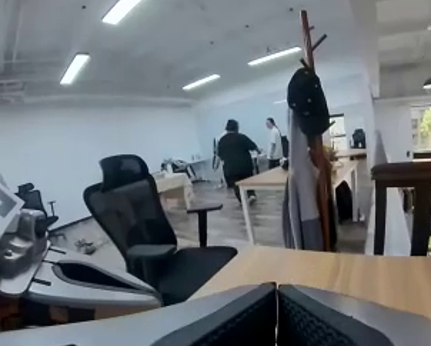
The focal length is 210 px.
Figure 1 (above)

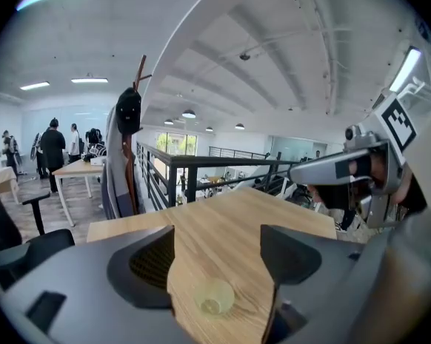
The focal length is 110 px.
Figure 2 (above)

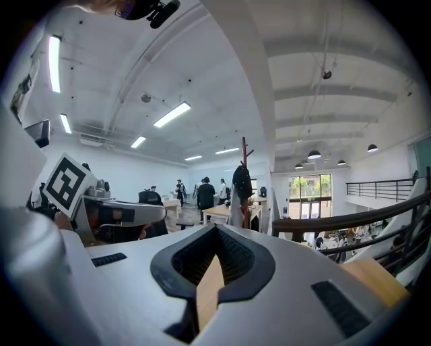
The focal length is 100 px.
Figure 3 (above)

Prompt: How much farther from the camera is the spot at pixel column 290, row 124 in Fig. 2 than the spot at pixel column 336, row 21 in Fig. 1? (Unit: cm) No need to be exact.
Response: 126 cm.

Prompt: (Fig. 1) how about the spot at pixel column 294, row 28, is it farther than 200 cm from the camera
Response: Yes.

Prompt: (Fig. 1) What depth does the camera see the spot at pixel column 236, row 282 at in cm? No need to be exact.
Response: 58 cm.

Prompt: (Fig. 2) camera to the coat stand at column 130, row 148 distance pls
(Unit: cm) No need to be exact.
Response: 63 cm.

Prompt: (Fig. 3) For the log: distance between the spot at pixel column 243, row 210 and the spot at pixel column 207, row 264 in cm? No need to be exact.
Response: 85 cm.

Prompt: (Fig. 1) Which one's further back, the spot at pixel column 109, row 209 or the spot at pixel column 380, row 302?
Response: The spot at pixel column 109, row 209.

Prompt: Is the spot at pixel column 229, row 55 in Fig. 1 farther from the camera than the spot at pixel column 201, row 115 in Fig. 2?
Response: No.

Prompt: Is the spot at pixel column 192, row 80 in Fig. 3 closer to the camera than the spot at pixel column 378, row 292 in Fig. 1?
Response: No.

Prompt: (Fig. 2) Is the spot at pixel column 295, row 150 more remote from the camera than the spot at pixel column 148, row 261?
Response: Yes.

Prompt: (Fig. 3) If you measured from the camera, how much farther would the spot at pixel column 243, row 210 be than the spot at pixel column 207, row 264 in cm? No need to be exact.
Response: 78 cm.

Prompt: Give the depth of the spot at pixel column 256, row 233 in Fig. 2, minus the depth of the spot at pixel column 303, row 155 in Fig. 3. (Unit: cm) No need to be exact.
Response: -450 cm.

